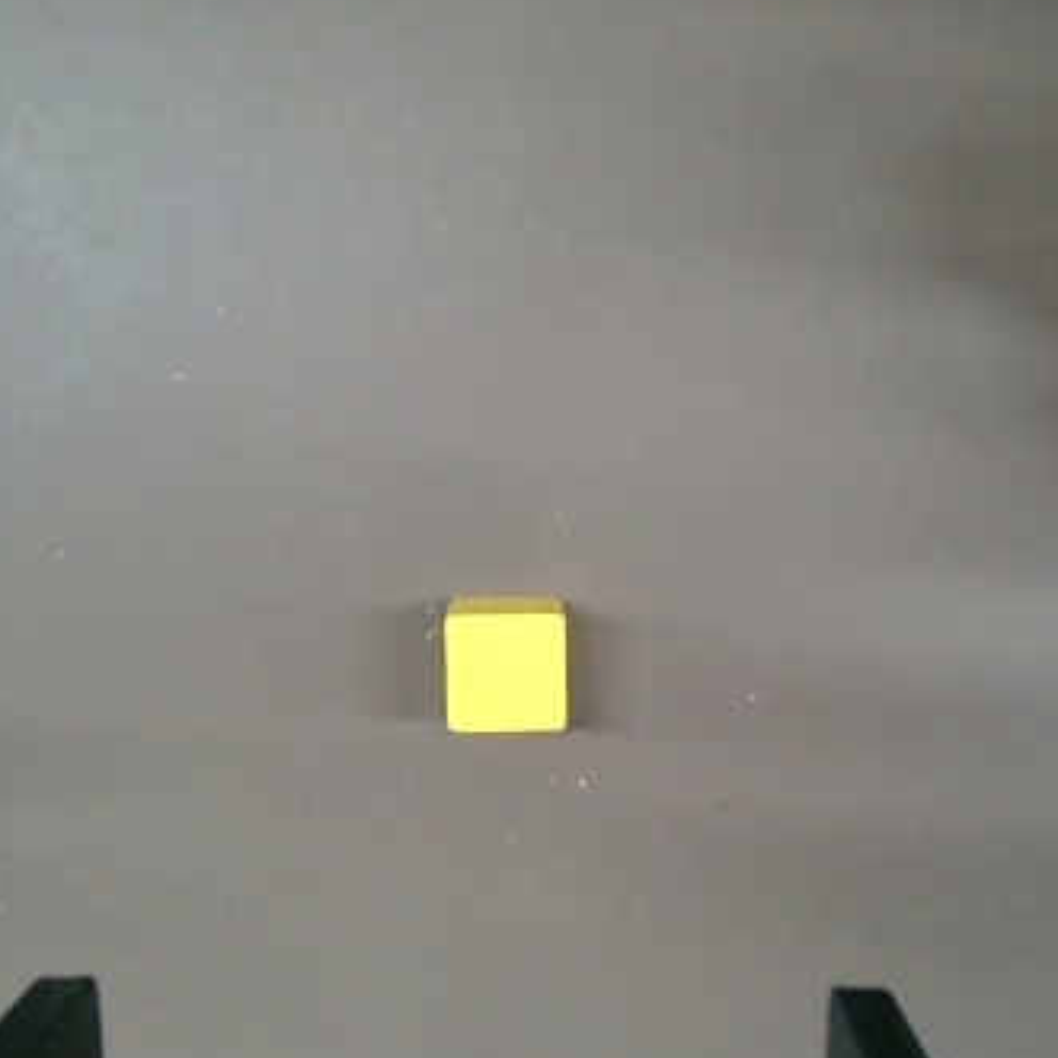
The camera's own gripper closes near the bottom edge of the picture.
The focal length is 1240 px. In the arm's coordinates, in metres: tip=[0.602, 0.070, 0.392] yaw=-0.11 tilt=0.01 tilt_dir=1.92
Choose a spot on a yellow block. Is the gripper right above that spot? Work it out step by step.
Yellow block: at (503, 644)
Where the gripper would land: (528, 625)
Offset right in the picture ≈ -0.011 m
Offset up in the picture ≈ -0.008 m
Picture right, in the arm's axes = (cos(yaw), sin(yaw)) = (cos(-0.11), sin(-0.11)) = (0.994, -0.110)
Picture up, in the arm's axes = (-sin(yaw), cos(yaw)) = (0.110, 0.994)
Move = offset right · picture right + offset up · picture up = -0.011 · (0.994, -0.110) + (-0.008) · (0.110, 0.994) = (-0.012, -0.007) m
New position = tip + move = (0.602, 0.070) + (-0.012, -0.007) = (0.590, 0.063) m
Length of the move = √((-0.012)² + (-0.007)²) = 0.014 m
Lined up (within 0.02 m)? 0.014 < 0.02, so yes
